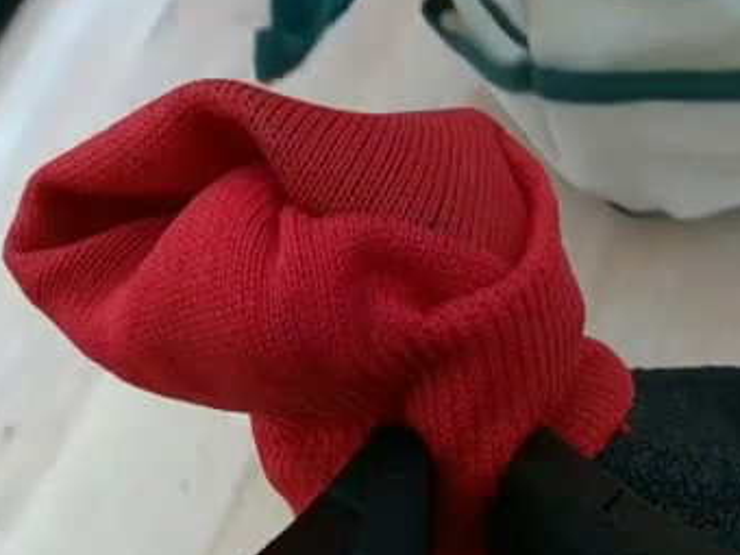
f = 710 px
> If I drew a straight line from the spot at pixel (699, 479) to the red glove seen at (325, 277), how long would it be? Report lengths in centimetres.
roughly 6.0 centimetres
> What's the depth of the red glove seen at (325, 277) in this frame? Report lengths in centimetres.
About 8.2 centimetres.
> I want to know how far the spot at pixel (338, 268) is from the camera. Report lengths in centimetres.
It's 8.2 centimetres away.
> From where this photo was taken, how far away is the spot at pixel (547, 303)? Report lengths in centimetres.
It's about 8.6 centimetres away.
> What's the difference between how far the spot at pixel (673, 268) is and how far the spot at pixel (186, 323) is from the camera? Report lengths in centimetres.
Depth difference is 14.7 centimetres.
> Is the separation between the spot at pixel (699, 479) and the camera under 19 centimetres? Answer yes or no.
Yes.
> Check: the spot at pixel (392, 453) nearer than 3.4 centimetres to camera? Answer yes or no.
No.
